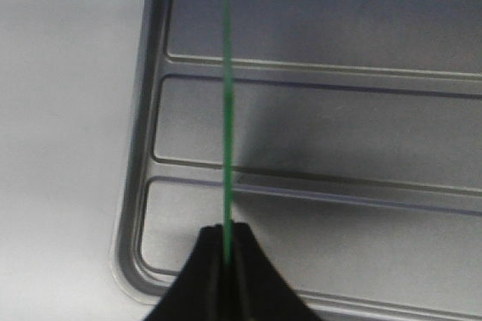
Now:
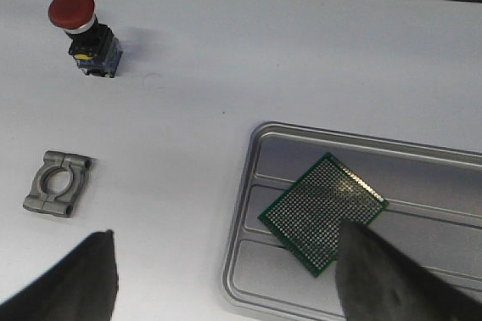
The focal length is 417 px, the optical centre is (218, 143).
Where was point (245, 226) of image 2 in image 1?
[156, 153]
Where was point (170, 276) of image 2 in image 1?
[37, 255]
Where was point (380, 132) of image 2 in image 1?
out of view
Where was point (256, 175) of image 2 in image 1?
[169, 56]
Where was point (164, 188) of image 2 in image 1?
[8, 102]
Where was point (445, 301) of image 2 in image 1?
on the gripper
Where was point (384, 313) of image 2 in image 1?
on the gripper
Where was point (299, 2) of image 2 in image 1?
out of view
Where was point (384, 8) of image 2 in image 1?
out of view
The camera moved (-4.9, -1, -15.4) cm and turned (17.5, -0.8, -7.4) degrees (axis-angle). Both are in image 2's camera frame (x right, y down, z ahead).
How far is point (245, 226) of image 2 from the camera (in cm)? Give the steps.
In image 1: (156, 153)
Lens distortion: small
Corrected for the turn = (156, 153) rotated by (-17.5, 0.8, 7.4) degrees = (149, 277)
Parallax in x = 149 - 245 = -96 px
Pixels from centre = 149 - 218 = -69 px
Depth = (focal length * move right - pixels from centre * move ahead) / parallax = (417 * (-4.9) - (-69) * (-15.4)) / (-96) = (-2043.3 - 1062.6) / (-96) = -3105.9 / (-96) = 32.4 cm
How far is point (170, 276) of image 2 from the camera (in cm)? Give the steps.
In image 1: (37, 255)
Lens distortion: small
Corrected for the turn = (37, 255) rotated by (-17.5, 0.8, 7.4) degrees = (-3, 378)
Parallax in x = -3 - 170 = -173 px
Pixels from centre = -3 - 218 = -221 px
Depth = (focal length * move right - pixels from centre * move ahead) / parallax = (417 * (-4.9) - (-221) * (-15.4)) / (-173) = (-2043.3 - 3403.4) / (-173) = -5446.7 / (-173) = 31.5 cm
